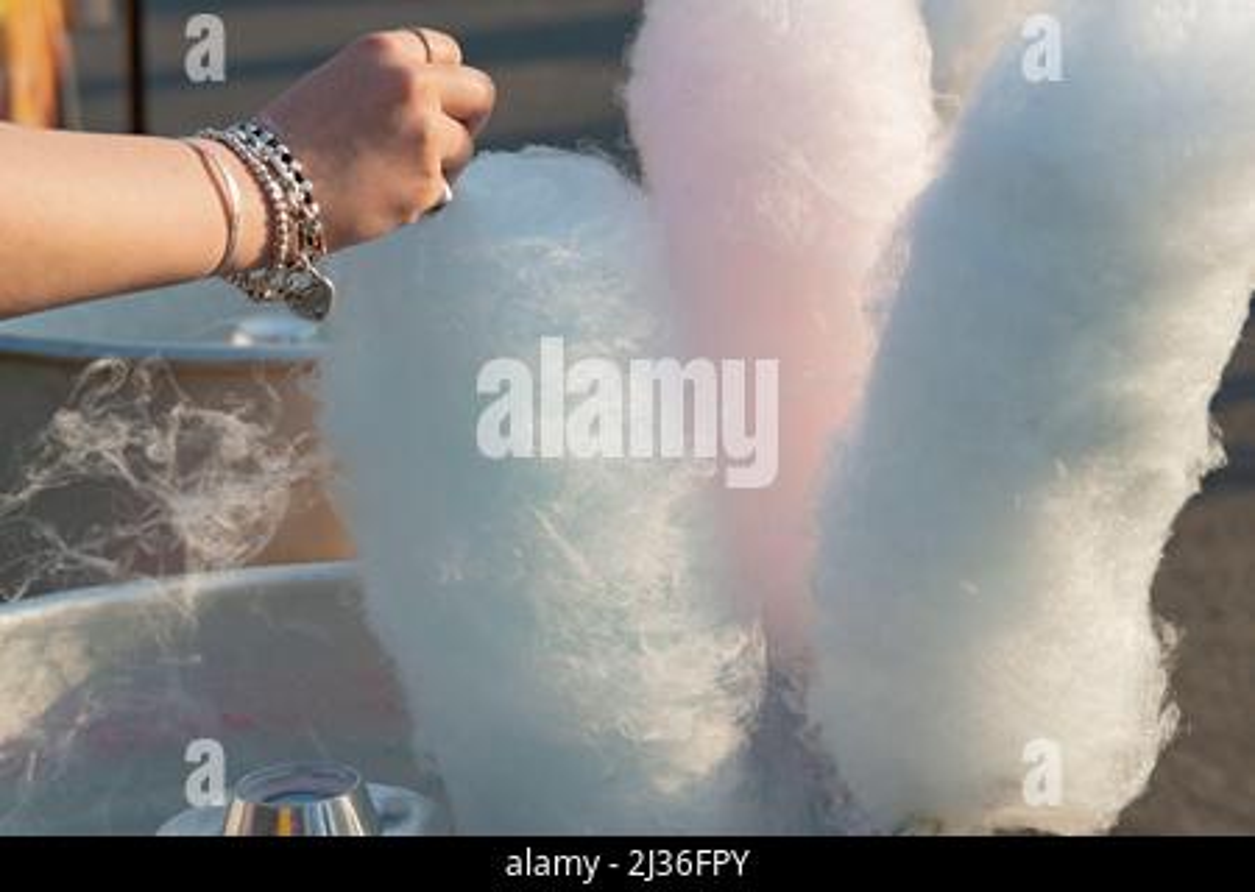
The true length of the silver bracelet at (x=285, y=224), not its pixel size, is 8 cm.
The white cotton candy at (x=539, y=547) appears at a camera distance of 124 cm.
The silver bracelet at (x=285, y=224) lies at roughly 116 cm from the camera.
